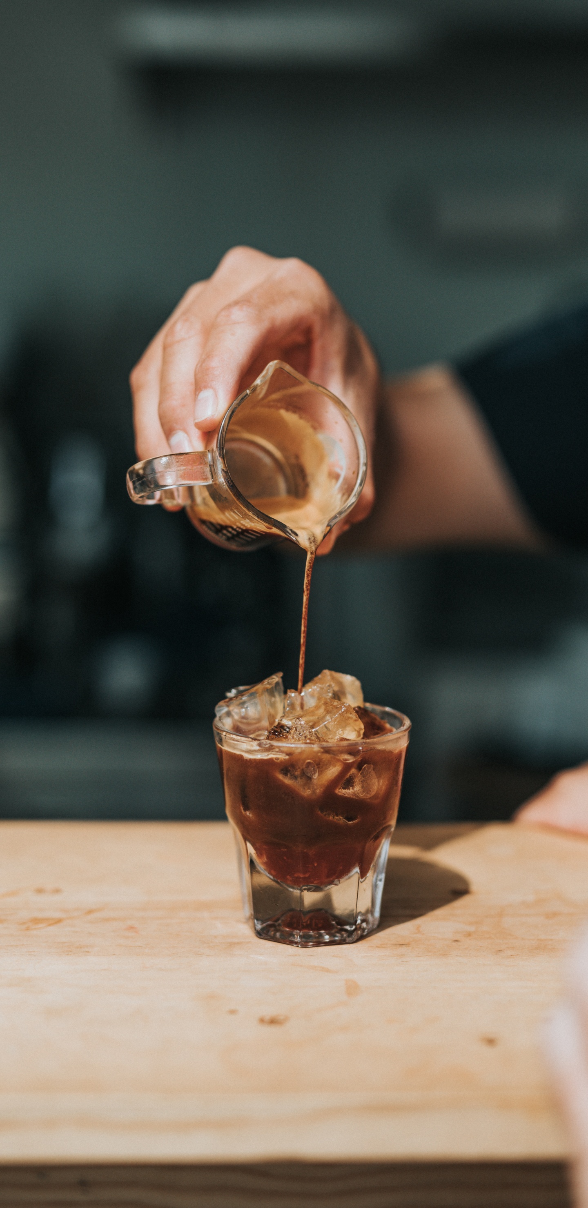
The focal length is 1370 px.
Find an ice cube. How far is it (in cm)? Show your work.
Location: (326, 724)
Edges: (289, 729), (362, 721)
Size in the image = √((362 - 289)² + (729 - 721)²) = 73 px
Actual size ≈ 2.7 cm
Depth = focal length · actual size / size in the image = 1370 · 2.7 / 73 = 50.7 cm
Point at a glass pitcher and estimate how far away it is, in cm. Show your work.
Location: (265, 467)
Edges: (134, 501), (359, 434)
Size in the image = √((359 - 134)² + (501 - 434)²) = 235 px
Actual size ≈ 9.7 cm
Depth = focal length · actual size / size in the image = 1370 · 9.7 / 235 = 56.5 cm
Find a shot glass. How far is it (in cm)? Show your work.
Location: (312, 830)
Edges: (303, 946), (368, 705)
Size in the image = √((368 - 303)² + (946 - 705)²) = 250 px
Actual size ≈ 9.4 cm
Depth = focal length · actual size / size in the image = 1370 · 9.4 / 250 = 51.5 cm
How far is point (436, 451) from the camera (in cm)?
83.9
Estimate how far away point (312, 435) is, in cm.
57.2
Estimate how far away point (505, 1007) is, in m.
0.454
